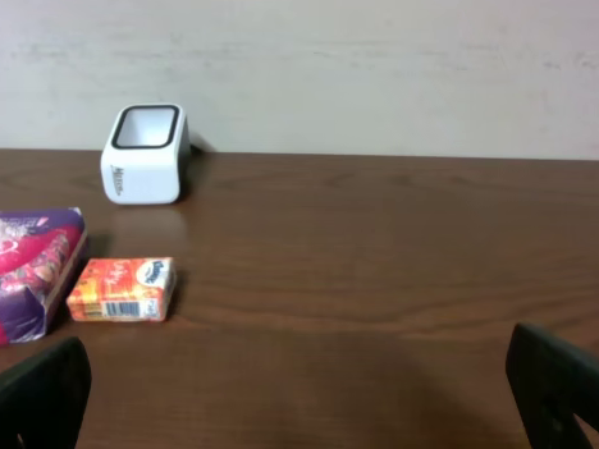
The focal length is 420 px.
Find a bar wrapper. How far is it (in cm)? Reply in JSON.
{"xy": [123, 287], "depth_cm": 31.5}
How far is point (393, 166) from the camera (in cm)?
56.0
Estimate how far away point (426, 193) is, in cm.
49.6
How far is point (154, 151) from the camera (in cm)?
46.0
